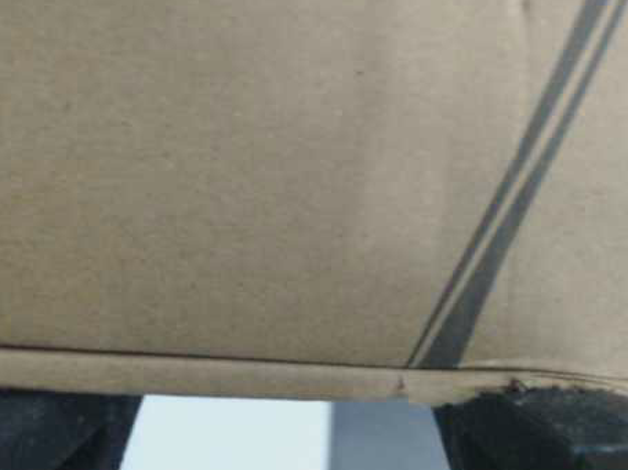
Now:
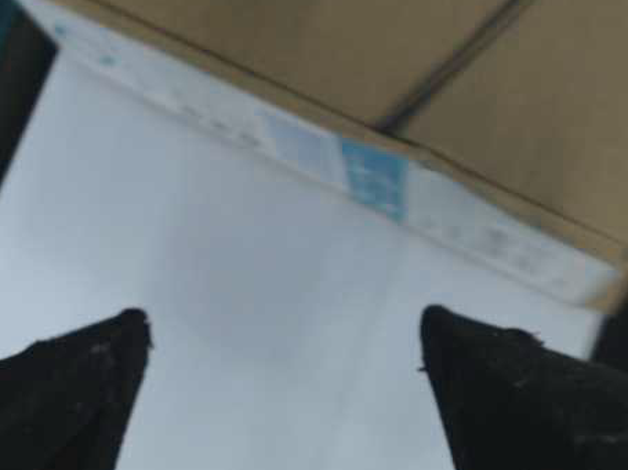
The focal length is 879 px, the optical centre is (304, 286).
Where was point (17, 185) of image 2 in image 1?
out of view
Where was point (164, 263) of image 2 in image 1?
out of view
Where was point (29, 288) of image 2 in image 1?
out of view
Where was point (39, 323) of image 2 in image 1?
out of view
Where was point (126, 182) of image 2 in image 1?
out of view
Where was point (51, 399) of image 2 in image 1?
on the gripper
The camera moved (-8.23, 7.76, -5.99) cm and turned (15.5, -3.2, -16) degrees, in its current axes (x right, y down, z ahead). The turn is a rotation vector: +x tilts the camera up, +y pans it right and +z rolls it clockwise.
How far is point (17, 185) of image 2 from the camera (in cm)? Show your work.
Same point in image 1: out of view, so can't triangulate
Depth by eye ≈ 32.1 cm
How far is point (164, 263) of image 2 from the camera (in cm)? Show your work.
Same point in image 1: out of view, so can't triangulate
Depth by eye ≈ 31.1 cm
